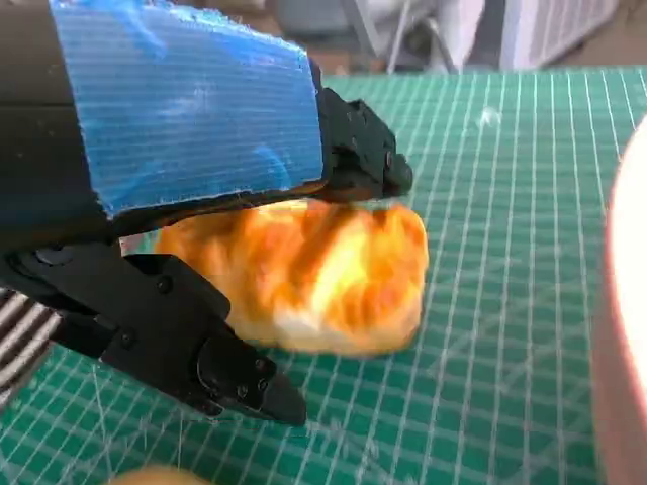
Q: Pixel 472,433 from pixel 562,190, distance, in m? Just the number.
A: 0.131
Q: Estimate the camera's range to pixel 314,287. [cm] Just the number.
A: 13.2
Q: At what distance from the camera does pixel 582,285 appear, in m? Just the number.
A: 0.159
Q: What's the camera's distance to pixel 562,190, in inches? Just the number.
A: 7.7
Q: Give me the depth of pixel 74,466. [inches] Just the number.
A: 5.9
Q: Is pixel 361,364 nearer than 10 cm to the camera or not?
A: no
